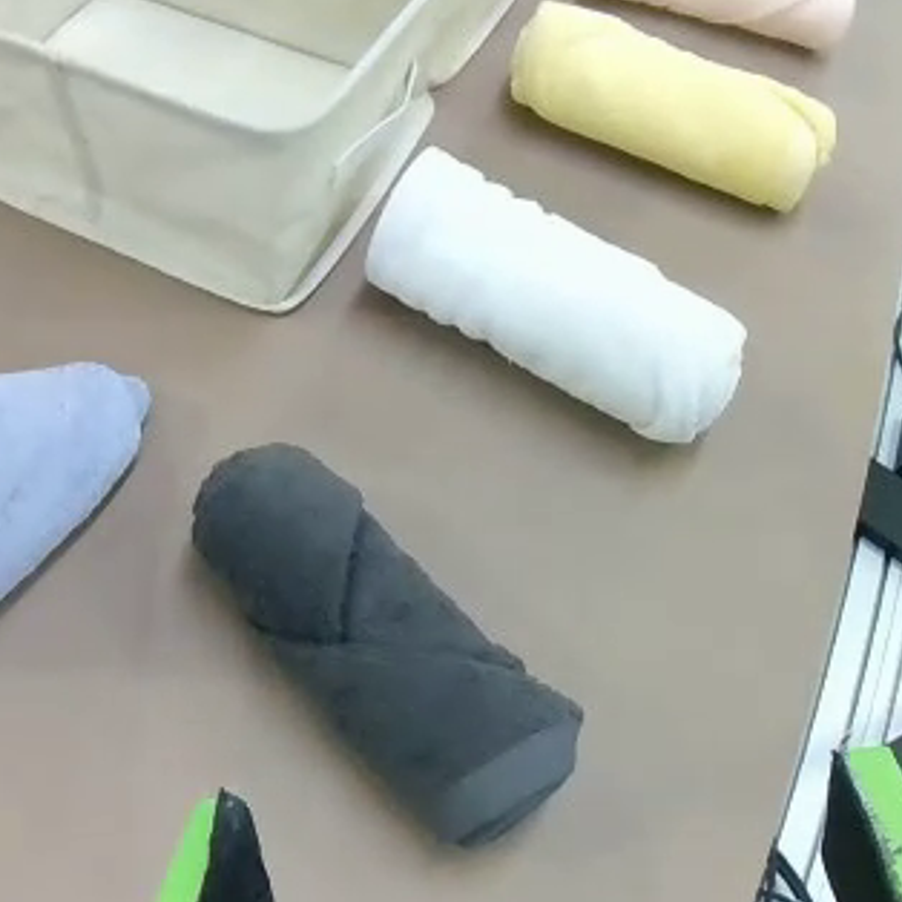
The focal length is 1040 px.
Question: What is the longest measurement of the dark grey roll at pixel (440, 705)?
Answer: 20.6cm

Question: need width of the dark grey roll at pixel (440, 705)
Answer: 7.1cm

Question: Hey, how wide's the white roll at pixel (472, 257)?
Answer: 8.0cm

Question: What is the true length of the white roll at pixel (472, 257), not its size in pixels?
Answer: 21.2cm

